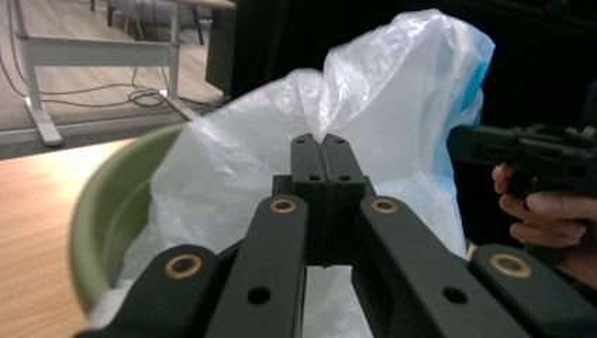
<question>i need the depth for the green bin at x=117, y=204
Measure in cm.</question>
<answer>roughly 17.7 cm</answer>
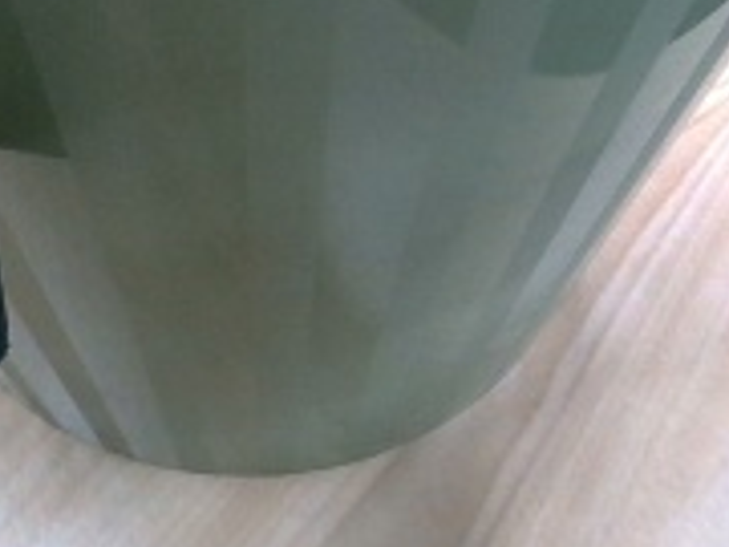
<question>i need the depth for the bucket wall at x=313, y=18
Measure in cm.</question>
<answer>roughly 7.8 cm</answer>
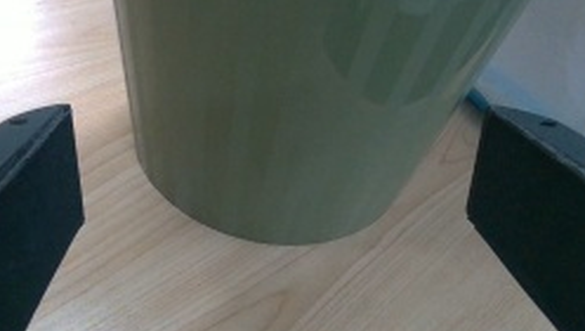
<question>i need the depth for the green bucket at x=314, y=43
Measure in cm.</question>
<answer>roughly 16.4 cm</answer>
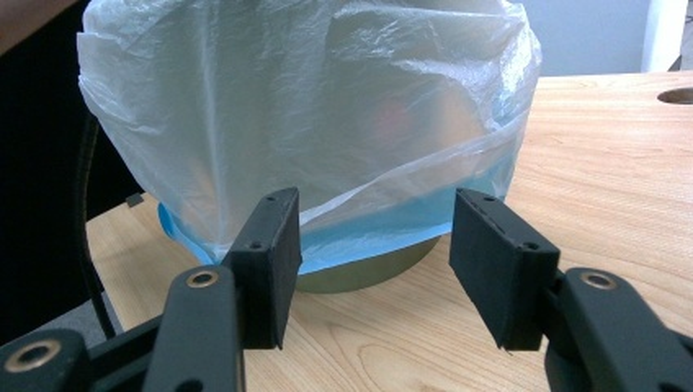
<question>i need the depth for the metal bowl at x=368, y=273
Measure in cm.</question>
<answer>roughly 23.7 cm</answer>
